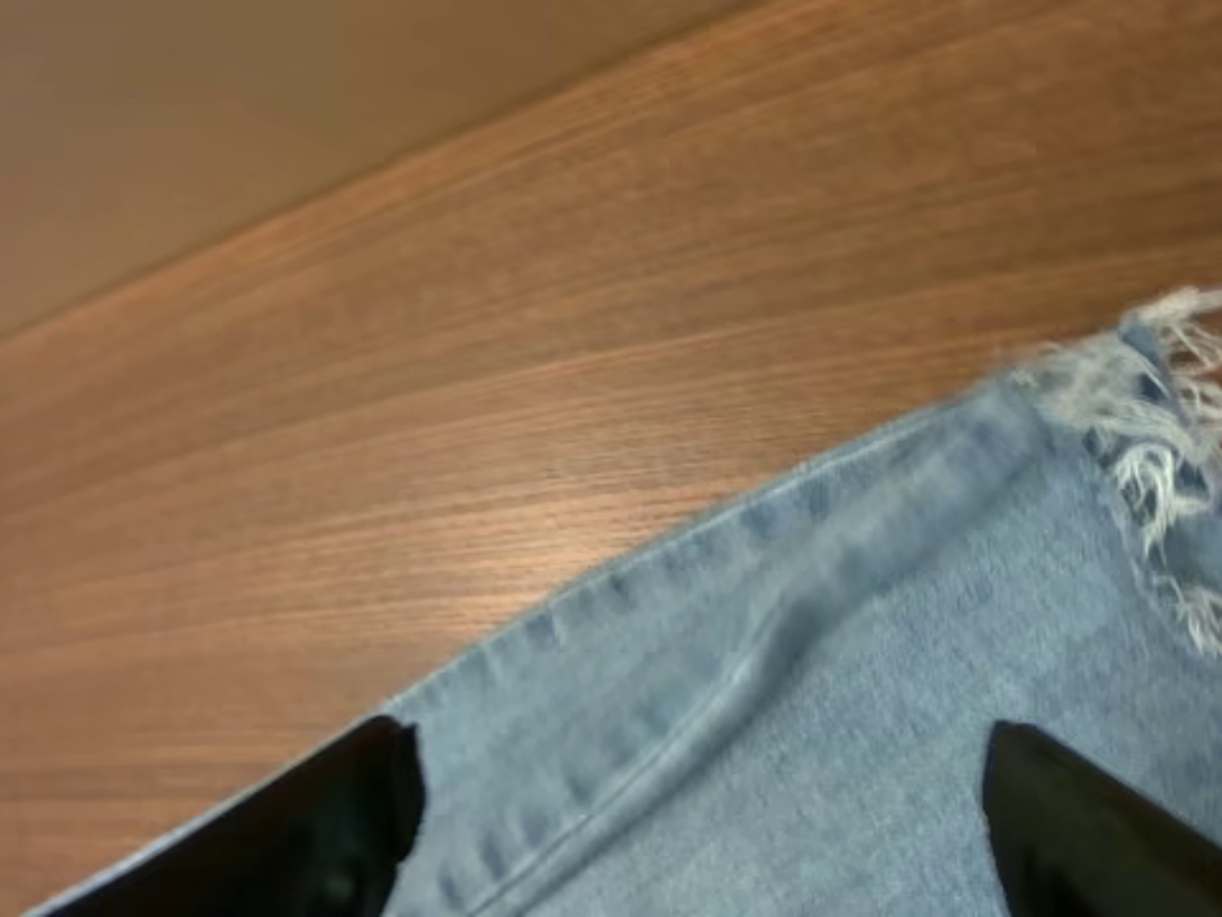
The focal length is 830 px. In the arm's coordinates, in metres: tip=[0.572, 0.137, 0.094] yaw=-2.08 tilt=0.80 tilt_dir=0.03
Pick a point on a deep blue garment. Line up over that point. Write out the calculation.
Deep blue garment: pixel (706, 734)
Where the gripper would land: (919, 711)
Error right in the picture ≈ -0.054 m
Error up in the picture ≈ -0.007 m
Picture right, in the arm's axes = (cos(yaw), sin(yaw)) = (cos(-2.08), sin(-2.08)) = (-0.487, -0.873)
Picture up, in the arm's axes = (-sin(yaw), cos(yaw)) = (0.873, -0.487)
Move = error right × picture right + error up × picture up = -0.054 × (-0.487, -0.873) + (-0.007) × (0.873, -0.487) = (0.020, 0.051) m
New position = tip + move = (0.572, 0.137) + (0.020, 0.051) = (0.592, 0.188) m
Length of the move = √(0.020² + 0.051²) = 0.055 m
Lined up before the move (within 0.02 m)? 0.055 ≥ 0.02, so no
